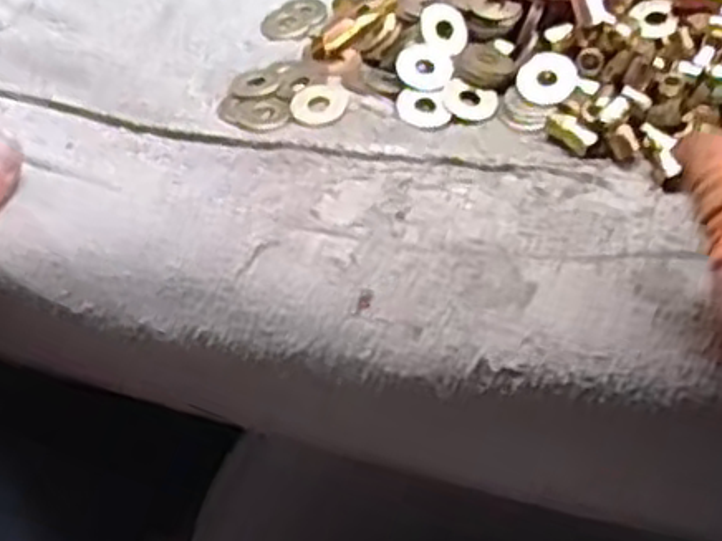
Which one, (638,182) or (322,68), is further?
(322,68)

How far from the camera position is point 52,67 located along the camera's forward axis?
44.7 centimetres

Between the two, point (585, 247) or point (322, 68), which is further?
point (322, 68)

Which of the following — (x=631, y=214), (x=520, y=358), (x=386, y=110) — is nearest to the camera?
(x=520, y=358)

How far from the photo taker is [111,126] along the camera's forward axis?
419mm

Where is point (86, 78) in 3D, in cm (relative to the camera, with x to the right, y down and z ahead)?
(-11.0, -7.7, 44.0)

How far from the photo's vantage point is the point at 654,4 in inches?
16.58

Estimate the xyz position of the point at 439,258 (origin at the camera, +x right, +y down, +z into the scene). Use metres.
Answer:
(0.026, -0.004, 0.361)

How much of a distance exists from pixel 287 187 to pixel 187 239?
4.1 cm

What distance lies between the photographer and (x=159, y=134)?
0.413 m

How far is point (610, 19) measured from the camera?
0.417 metres

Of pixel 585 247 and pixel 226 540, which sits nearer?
pixel 585 247

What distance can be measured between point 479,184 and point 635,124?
2.38 inches

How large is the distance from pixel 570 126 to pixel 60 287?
0.622 feet

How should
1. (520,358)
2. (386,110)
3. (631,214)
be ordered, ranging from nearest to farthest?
(520,358)
(631,214)
(386,110)

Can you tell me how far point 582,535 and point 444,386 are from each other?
0.392 meters

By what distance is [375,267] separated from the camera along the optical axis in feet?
1.177

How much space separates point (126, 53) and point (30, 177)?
0.084 meters

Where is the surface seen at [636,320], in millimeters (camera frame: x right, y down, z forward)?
(85, 15, 337)

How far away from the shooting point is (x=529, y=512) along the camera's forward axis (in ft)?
2.353

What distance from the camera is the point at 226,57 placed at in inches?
17.85

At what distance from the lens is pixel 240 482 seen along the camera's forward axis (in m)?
0.533
